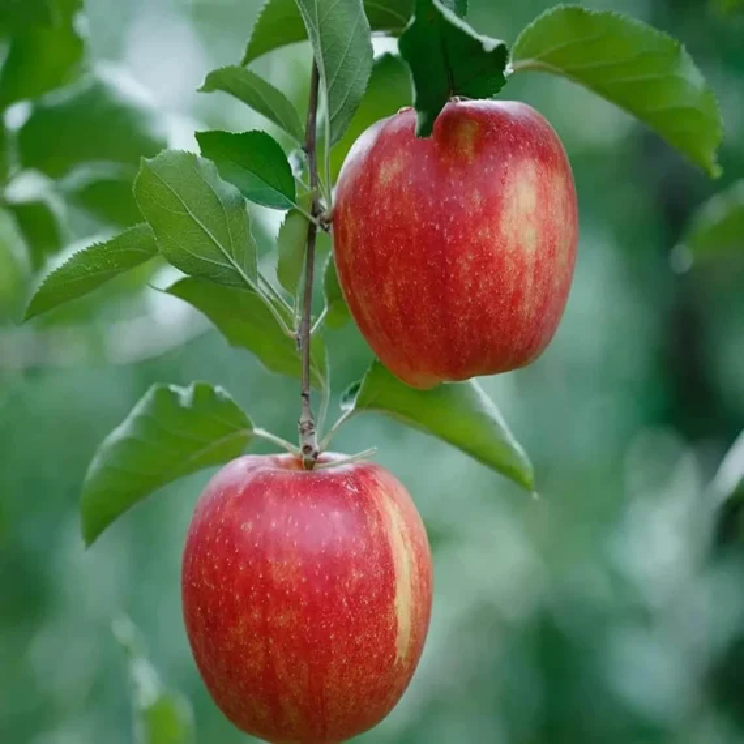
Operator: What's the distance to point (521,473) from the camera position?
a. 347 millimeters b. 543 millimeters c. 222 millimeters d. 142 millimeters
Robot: b.
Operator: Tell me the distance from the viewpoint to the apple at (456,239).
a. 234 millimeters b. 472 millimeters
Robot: b.
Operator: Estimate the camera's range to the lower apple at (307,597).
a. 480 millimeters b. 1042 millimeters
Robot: a.
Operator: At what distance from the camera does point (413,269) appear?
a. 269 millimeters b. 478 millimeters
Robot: b.
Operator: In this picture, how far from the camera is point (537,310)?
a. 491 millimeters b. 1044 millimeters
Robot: a.
